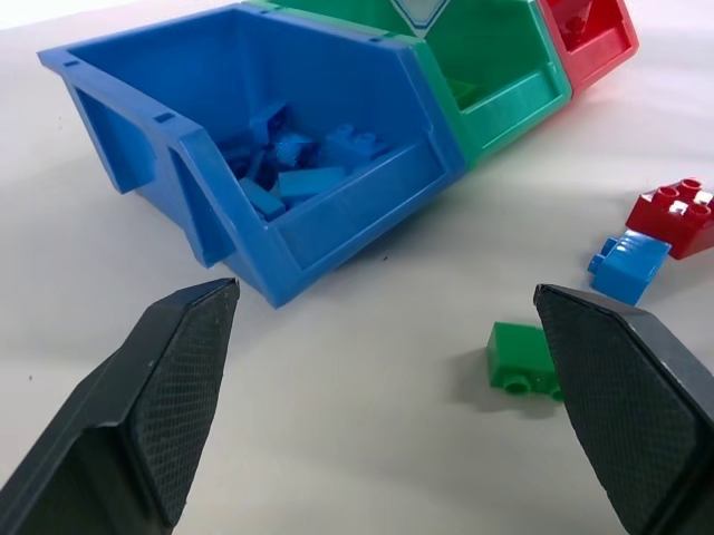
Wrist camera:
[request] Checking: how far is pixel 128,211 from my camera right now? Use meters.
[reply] 0.256m
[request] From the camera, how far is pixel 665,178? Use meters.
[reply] 0.259m
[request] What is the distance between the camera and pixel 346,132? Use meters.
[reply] 0.240m
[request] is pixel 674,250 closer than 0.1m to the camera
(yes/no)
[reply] No
